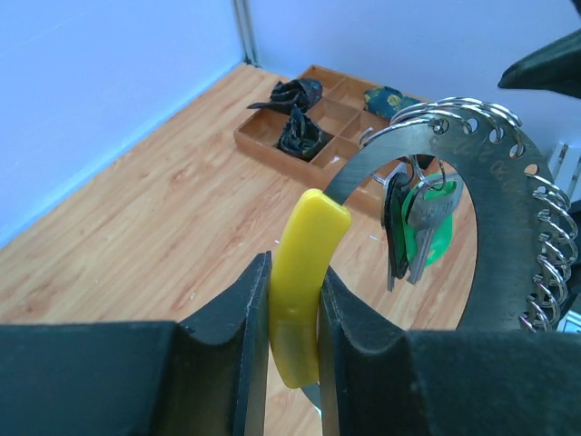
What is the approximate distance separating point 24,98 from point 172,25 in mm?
320

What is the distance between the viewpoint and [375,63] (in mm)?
742

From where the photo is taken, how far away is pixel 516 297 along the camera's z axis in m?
0.11

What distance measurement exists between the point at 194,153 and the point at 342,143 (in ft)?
0.97

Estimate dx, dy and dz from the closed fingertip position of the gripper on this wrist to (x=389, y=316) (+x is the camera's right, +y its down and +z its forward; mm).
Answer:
(128, 111, 331)

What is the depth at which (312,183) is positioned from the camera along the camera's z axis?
0.62 m

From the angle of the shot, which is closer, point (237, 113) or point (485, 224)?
point (485, 224)

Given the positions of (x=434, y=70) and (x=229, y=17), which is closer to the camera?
(x=434, y=70)

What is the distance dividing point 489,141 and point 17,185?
2.475 ft

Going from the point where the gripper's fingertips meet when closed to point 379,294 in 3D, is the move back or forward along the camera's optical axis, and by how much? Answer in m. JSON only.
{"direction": "forward", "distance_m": 0.351}

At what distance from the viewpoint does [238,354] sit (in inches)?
2.70

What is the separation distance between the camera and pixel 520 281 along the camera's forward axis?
111 mm

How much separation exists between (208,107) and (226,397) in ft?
2.67

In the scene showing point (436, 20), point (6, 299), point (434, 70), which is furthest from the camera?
point (434, 70)

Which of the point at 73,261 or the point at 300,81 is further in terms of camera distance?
the point at 300,81

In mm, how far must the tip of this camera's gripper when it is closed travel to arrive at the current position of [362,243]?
415

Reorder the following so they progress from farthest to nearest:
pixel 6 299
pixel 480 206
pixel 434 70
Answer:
1. pixel 434 70
2. pixel 6 299
3. pixel 480 206

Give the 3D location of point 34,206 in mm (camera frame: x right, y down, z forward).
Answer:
(-487, -27, 650)

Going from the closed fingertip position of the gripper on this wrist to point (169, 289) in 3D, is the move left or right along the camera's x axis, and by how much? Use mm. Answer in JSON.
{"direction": "left", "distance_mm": 191}

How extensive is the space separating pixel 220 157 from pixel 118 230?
0.23 m

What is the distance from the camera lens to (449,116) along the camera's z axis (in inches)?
3.56

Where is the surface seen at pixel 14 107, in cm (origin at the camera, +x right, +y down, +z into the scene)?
(-45.4, -18.3, 56.5)

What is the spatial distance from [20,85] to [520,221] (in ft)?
2.35

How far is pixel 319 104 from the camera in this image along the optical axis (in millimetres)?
697

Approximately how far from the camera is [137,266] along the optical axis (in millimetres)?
563

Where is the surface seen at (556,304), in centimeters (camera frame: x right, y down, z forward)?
(8.3, 2.7, 11.1)

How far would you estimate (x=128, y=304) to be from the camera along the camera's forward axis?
1.721 feet
